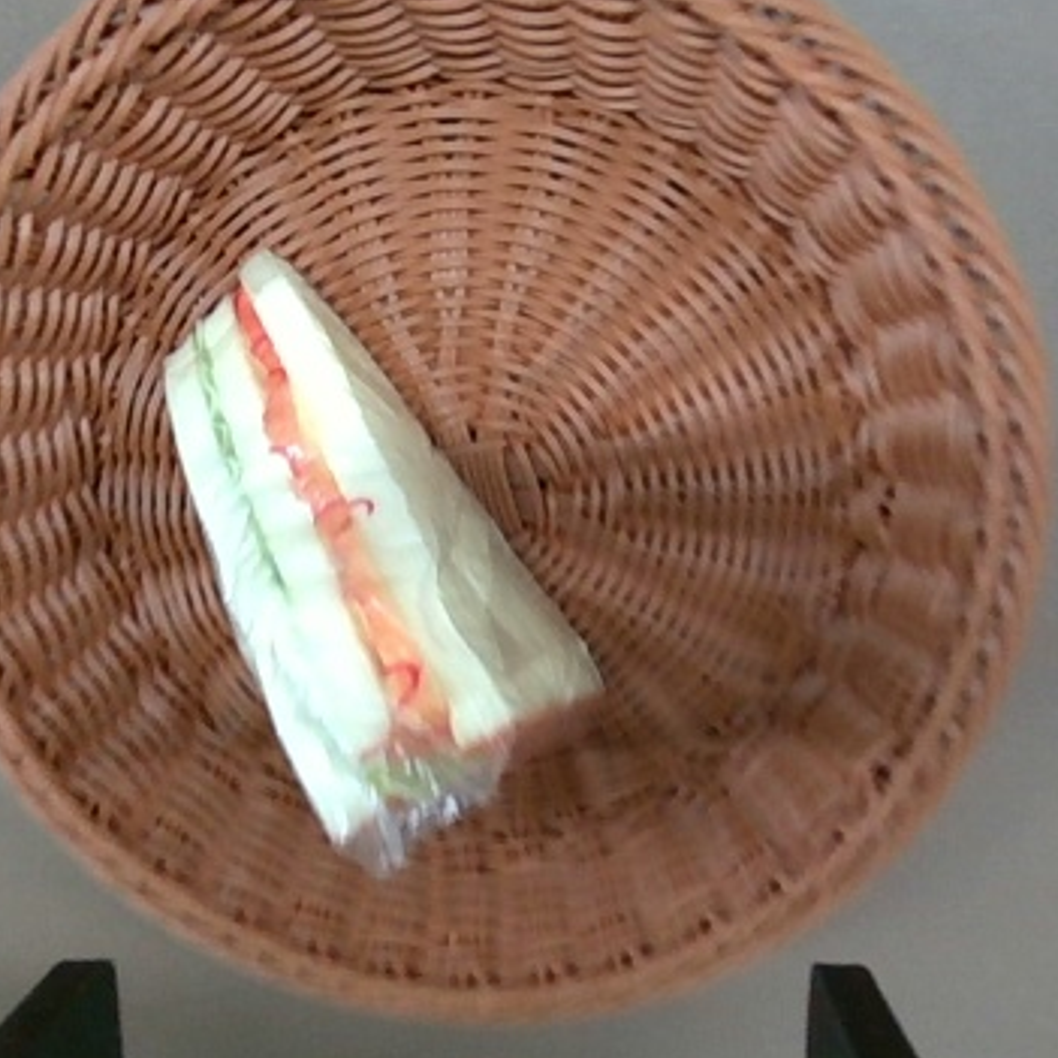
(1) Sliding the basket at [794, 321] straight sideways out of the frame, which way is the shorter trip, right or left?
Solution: Right.
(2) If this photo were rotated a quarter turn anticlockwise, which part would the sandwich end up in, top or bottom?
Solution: Bottom.
